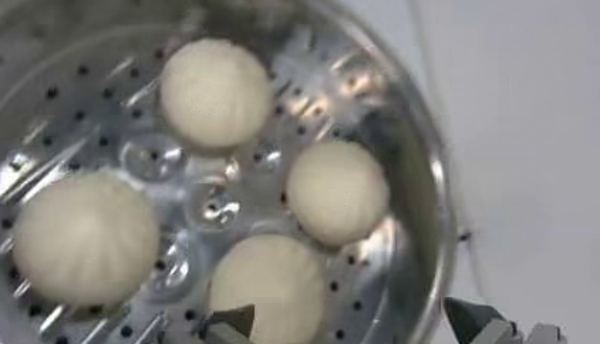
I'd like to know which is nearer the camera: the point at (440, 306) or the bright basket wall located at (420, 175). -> point at (440, 306)
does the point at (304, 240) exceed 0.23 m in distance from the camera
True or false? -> true
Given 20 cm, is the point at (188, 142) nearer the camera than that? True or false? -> false
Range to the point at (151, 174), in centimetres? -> 31.6
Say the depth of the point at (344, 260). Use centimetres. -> 33.7
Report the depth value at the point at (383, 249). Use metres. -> 0.343
